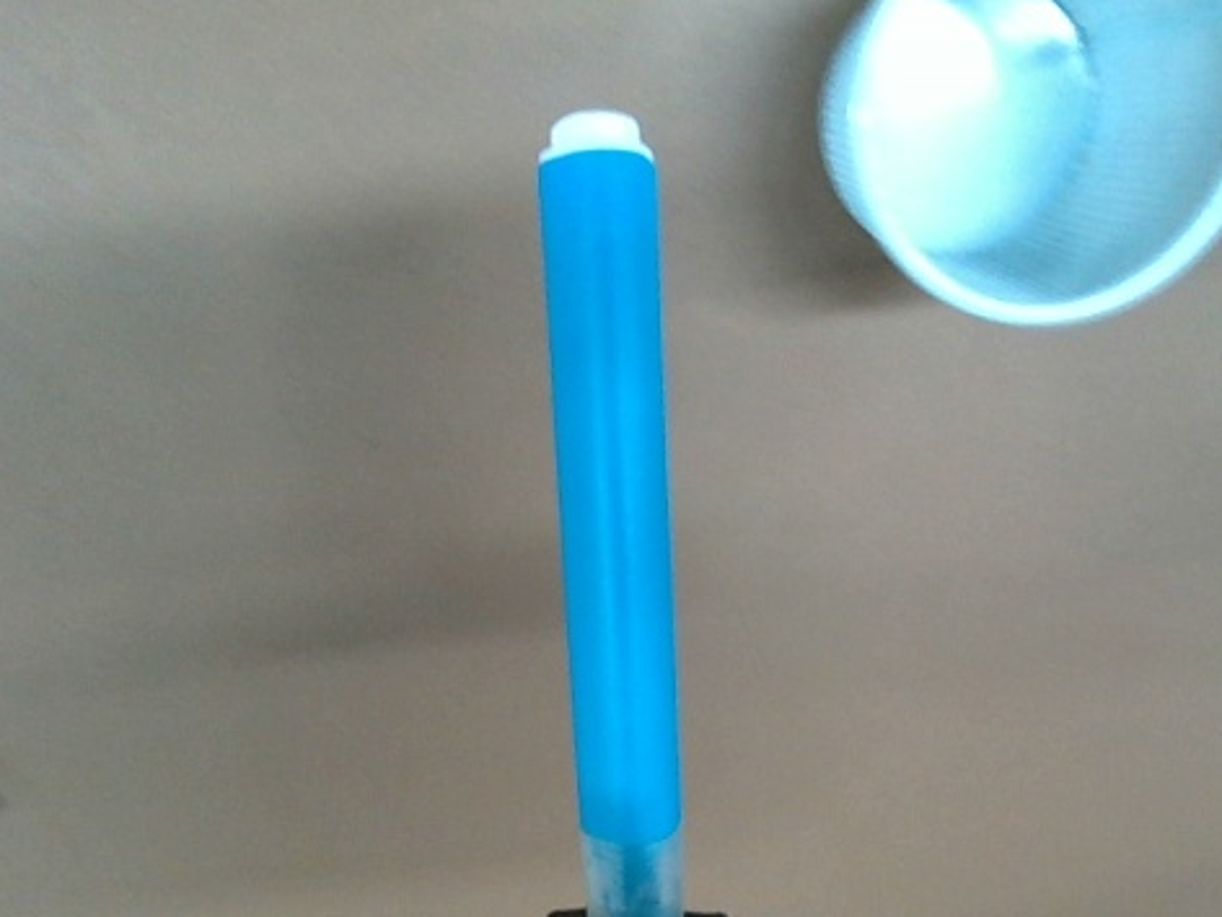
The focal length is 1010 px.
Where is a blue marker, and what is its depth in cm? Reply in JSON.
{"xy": [609, 496], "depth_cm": 12.1}
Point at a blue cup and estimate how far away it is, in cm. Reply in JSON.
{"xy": [1052, 128], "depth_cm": 29.1}
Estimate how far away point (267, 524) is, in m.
0.351
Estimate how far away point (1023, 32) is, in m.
0.280
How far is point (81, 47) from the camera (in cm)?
28.6
